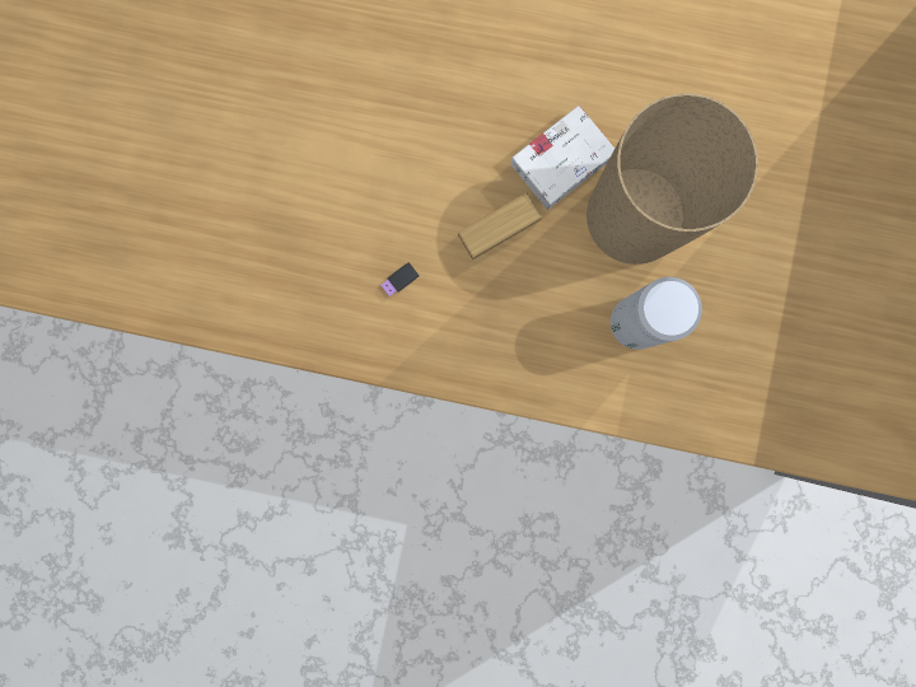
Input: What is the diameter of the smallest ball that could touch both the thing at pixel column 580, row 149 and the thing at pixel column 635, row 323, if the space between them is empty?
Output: 5 inches
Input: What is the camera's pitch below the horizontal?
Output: 86°
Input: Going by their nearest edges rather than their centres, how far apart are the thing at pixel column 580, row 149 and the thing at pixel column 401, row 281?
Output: 6 inches
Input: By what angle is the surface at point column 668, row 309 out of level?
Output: 0°
